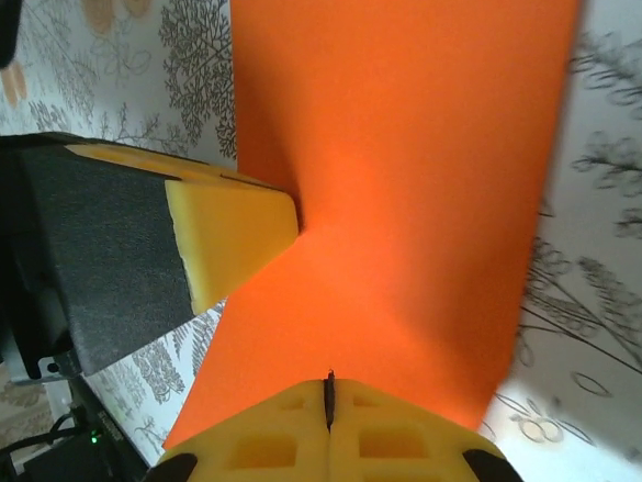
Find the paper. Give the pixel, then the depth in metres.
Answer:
(408, 139), 0.098 metres

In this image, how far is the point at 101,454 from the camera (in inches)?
14.26

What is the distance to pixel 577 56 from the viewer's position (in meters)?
0.07

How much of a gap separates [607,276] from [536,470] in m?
0.05

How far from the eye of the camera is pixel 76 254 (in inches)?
4.05

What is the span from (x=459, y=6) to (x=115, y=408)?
0.40m

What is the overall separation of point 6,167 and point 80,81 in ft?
0.53

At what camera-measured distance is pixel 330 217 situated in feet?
0.40

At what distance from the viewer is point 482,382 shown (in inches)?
3.94

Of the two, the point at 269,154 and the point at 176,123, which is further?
the point at 176,123

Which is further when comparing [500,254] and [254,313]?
[254,313]

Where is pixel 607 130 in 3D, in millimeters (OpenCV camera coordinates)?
(48, -18, 70)

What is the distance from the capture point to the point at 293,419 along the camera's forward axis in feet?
0.24

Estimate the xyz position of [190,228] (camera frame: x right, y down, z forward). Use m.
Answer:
(-0.032, -0.003, 0.104)

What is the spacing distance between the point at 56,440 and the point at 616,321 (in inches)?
17.87

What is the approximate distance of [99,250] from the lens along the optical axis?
4.06 inches

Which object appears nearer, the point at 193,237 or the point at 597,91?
the point at 597,91

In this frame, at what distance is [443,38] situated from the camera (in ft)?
0.28
